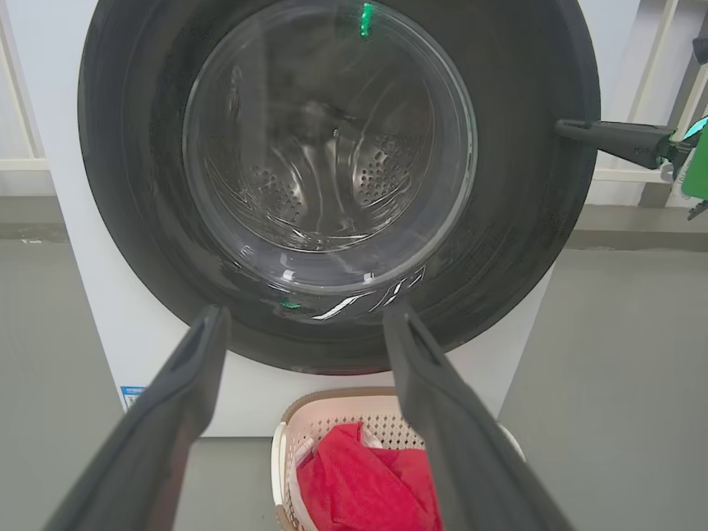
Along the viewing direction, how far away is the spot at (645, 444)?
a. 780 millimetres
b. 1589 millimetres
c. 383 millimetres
a
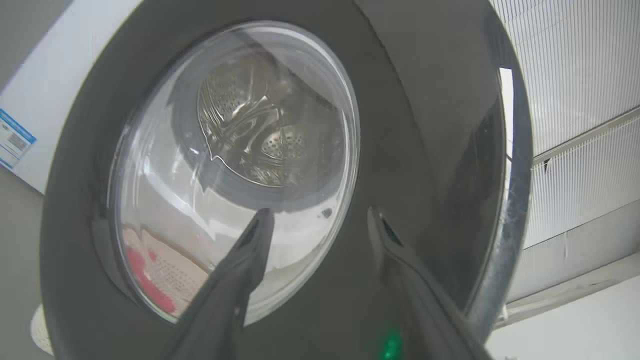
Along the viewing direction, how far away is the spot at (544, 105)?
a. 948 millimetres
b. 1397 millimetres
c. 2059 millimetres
b
